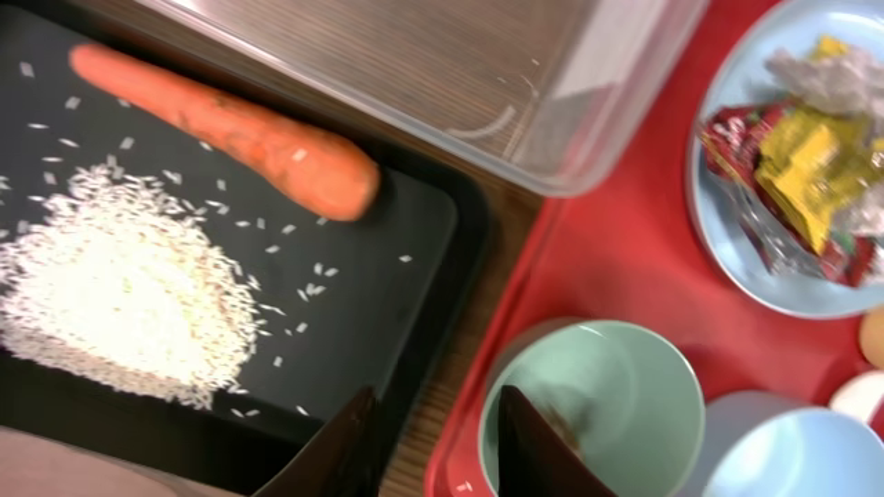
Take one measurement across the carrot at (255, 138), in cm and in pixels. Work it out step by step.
Physical size ≈ 15.0 cm
Edges: (75, 48), (372, 197)
Size in the image = sqrt((372 - 75)^2 + (197 - 48)^2) = 332 px
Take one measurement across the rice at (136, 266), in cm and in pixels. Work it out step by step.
Physical size ≈ 10.8 cm
Edges: (99, 381), (161, 192)
Size in the image = sqrt((161 - 99)^2 + (381 - 192)^2) = 199 px
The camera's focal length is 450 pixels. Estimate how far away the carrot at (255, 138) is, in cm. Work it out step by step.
Depth = focal length * physical size / size in the image = 450 * 15.0 / 332 = 20.3 cm
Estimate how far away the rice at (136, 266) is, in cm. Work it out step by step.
Depth = focal length * physical size / size in the image = 450 * 10.8 / 199 = 24.4 cm
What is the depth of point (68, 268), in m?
0.227
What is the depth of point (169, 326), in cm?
23.6
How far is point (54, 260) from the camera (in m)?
0.225
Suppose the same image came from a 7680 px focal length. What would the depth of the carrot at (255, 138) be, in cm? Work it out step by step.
Depth = focal length * physical size / size in the image = 7680 * 15.0 / 332 = 347.0 cm
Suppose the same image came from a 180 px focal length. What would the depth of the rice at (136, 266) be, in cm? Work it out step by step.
Depth = focal length * physical size / size in the image = 180 * 10.8 / 199 = 9.8 cm
